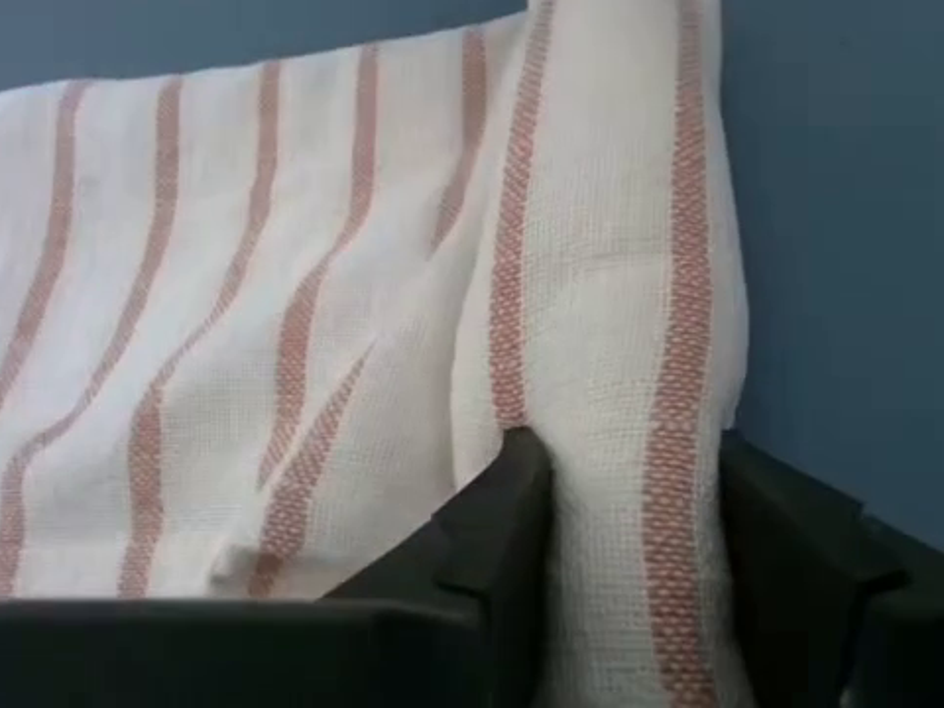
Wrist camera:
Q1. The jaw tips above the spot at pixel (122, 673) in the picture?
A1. yes

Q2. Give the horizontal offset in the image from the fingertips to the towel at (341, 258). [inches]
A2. left: 2.6

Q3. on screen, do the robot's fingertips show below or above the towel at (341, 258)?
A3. below

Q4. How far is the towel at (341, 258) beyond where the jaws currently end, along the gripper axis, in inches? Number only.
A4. 2.6

